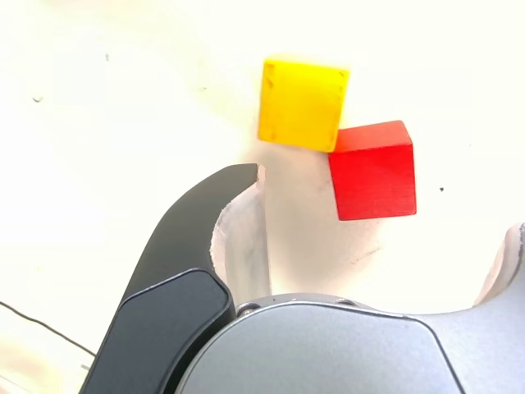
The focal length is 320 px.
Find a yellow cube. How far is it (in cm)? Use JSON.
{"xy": [303, 93], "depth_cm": 15.1}
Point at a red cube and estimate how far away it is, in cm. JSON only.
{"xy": [371, 159], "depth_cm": 15.8}
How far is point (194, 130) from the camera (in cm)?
21.8
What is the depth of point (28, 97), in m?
0.238
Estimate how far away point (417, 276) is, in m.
0.231
